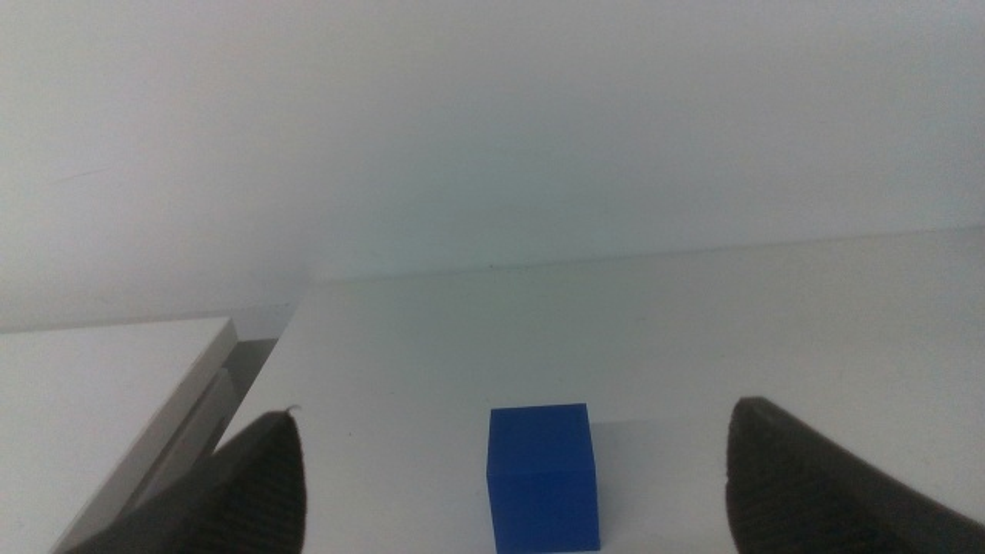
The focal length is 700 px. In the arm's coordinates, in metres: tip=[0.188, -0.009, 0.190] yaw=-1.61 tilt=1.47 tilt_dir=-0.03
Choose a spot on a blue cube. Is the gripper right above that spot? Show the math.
Blue cube: pixel (542, 476)
Going straight down, the gripper lands: below the image
Error right in the image ≈ 0.010 m
Error up in the image ≈ 0.146 m
Image right, in the arm's axes = (cos(yaw), sin(yaw)) = (cos(-1.61), sin(-1.61)) = (-0.039, -0.999)
Image up, in the arm's axes = (-sin(yaw), cos(yaw)) = (0.999, -0.039)
Move = error right × image right + error up × image up = 0.010 × (-0.039, -0.999) + 0.146 × (0.999, -0.039) = (0.145, -0.016) m
Goal = tip + move = (0.188, -0.009) + (0.145, -0.016) = (0.333, -0.025) m
Distance to move = √(0.145² + (-0.016)²) = 0.146 m
Lined up (within 0.02 m)? 0.146 ≥ 0.02, so no
